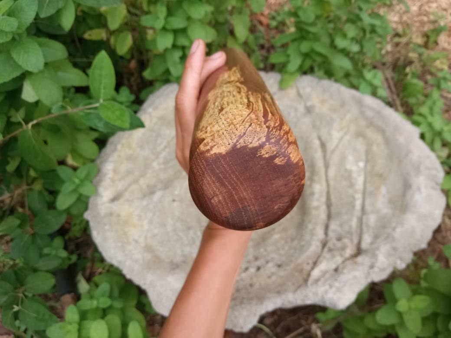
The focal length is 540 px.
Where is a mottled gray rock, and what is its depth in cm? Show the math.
Location: (311, 240)
Opposite edges: (91, 222), (438, 189)
Size in pixels = √((438 − 91)² + (222 − 189)²) = 349 px
Physical size ≈ 58.0 cm
Distance = focal length × physical size / size in pixels = 540 × 58.0 / 349 = 89.7 cm
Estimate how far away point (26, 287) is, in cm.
77.1
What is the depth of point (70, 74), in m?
0.747
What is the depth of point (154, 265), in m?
0.874
